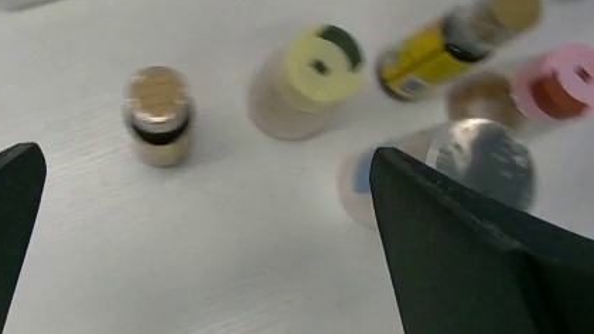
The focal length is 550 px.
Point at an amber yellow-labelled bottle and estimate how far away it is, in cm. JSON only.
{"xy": [439, 53], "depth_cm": 34.0}
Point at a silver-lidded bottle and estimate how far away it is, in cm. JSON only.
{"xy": [159, 112], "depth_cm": 25.5}
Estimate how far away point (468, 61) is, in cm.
33.2
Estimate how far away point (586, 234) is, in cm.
42.1
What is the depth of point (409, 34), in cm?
44.1
